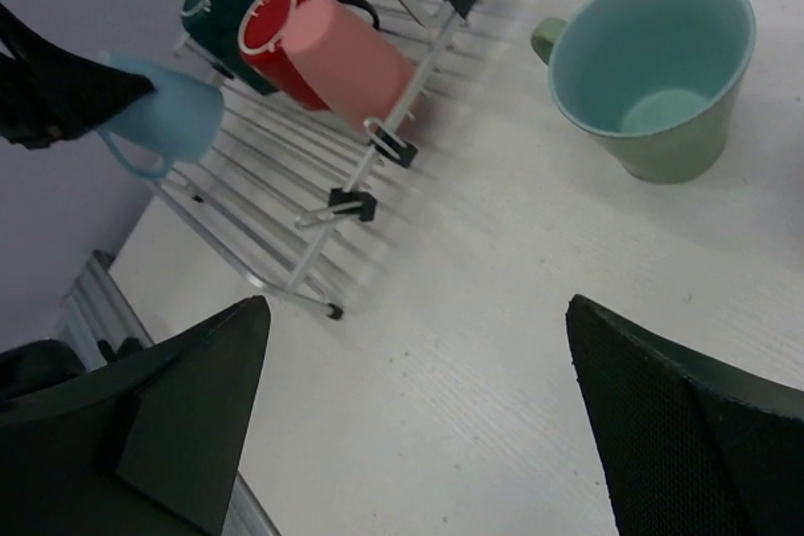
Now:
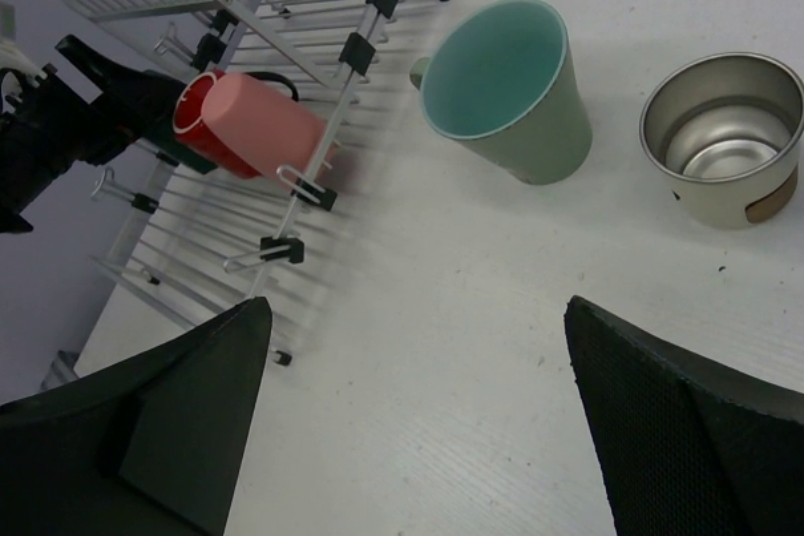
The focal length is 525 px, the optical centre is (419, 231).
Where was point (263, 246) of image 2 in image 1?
[334, 199]
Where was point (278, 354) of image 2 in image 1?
[330, 307]
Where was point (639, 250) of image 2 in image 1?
[763, 284]
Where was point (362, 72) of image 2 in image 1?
[463, 14]
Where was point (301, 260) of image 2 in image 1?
[371, 218]
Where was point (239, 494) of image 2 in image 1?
[277, 438]
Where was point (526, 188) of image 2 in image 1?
[636, 183]
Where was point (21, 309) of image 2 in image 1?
[62, 206]
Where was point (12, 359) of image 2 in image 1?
[50, 254]
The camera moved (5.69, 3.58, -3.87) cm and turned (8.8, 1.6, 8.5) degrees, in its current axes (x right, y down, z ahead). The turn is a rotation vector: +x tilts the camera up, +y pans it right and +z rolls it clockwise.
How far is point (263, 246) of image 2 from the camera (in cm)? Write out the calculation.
In image 1: (334, 199)
Lens distortion: small
With the camera's turn undone = (334, 199) rotated by (-8.8, -1.6, -8.5) degrees = (321, 294)
Shift in x = 321 - 263 = 58 px
Pixels from centre = 321 - 419 = -98 px
Depth = (focal length × move right - pixels from centre × move ahead) / shift = (525 × 5.69 - (-98) × (-3.87)) / 58 = (2987.25 - 379.26) / 58 = 2607.99 / 58 = 45.0 cm
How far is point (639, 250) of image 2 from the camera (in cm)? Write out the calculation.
In image 1: (763, 284)
Lens distortion: small
With the camera's turn undone = (763, 284) rotated by (-8.8, -1.6, -8.5) degrees = (759, 314)
Shift in x = 759 - 639 = 120 px
Pixels from centre = 759 - 419 = 340 px
Depth = (focal length × move right - pixels from centre × move ahead) / shift = (525 × 5.69 - 340 × (-3.87)) / 120 = (2987.25 - (-1315.8)) / 120 = 4303.05 / 120 = 35.9 cm
